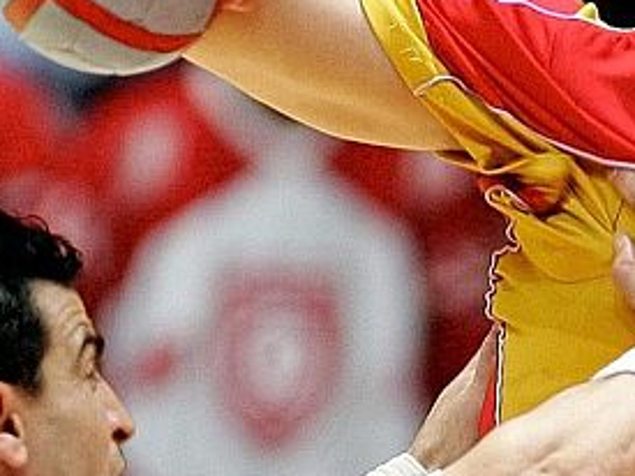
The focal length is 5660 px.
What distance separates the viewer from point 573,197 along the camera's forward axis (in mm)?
8945

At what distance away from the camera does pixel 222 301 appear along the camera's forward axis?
17.9 metres

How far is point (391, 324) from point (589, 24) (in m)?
8.28

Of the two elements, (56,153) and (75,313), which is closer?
(75,313)

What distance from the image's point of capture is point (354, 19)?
29.6 feet

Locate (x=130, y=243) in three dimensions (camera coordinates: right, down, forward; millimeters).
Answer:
(-602, 19, 18279)

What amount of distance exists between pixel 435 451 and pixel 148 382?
26.6 feet

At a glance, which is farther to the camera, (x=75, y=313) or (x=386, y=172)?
(x=386, y=172)

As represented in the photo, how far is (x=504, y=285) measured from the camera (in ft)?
30.2

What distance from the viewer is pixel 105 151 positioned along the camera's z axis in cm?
1844

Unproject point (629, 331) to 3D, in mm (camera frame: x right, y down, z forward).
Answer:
(489, 147, 8871)

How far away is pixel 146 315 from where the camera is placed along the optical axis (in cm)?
1798

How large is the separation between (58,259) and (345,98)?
57cm

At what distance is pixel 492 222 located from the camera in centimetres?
1749

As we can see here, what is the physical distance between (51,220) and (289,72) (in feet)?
29.9

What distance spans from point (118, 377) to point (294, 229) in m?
0.76

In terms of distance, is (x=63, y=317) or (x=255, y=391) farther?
(x=255, y=391)

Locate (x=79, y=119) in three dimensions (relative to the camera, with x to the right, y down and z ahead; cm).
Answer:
(-80, -40, 1908)

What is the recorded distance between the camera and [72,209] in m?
18.3

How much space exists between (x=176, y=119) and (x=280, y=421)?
1.18 m

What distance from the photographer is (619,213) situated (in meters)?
8.86
